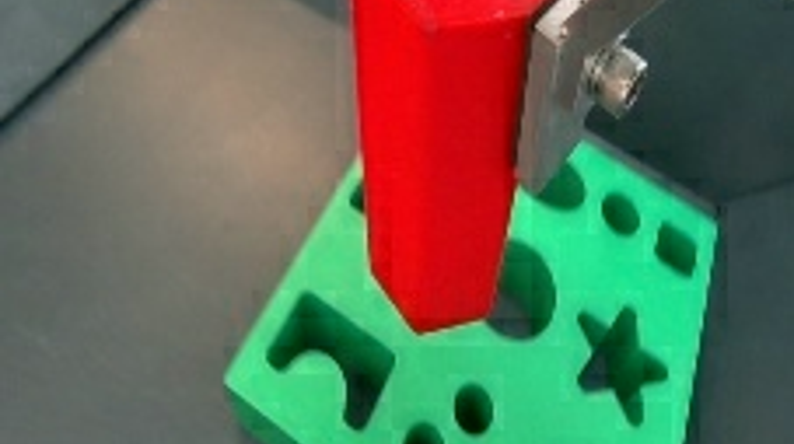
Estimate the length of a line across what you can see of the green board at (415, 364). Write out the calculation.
Actual size ≈ 24.8 cm
Opposite edges: (248, 338), (687, 407)
Apparent size = √((687 − 248)² + (407 − 338)²) = 444 px
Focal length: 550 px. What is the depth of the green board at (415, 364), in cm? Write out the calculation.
Distance from the camera = focal length × actual size ÷ apparent size = 550 × 24.8 ÷ 444 = 30.7 cm
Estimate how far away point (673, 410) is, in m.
0.309
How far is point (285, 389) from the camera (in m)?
0.285
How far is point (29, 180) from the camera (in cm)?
37.6
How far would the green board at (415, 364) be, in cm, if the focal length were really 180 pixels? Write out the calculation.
Distance from the camera = focal length × actual size ÷ apparent size = 180 × 24.8 ÷ 444 = 10.1 cm
